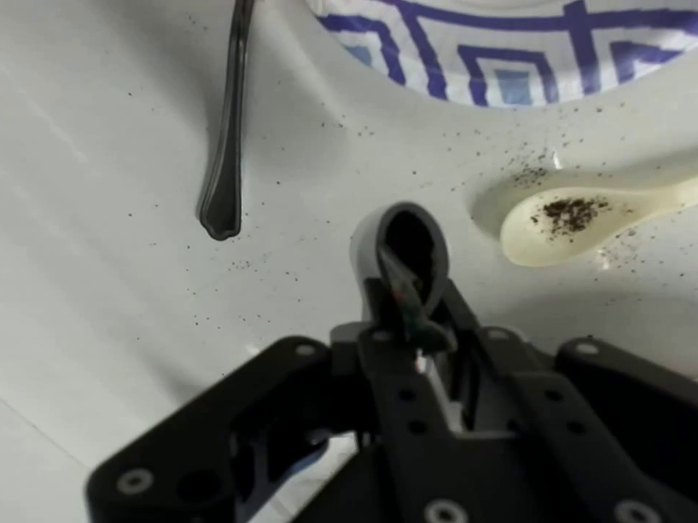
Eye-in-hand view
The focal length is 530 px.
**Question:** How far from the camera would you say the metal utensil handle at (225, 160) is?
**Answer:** 24.3 centimetres

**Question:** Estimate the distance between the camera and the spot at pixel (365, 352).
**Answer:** 12.1 centimetres

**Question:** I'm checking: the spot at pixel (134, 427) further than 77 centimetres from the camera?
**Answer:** No

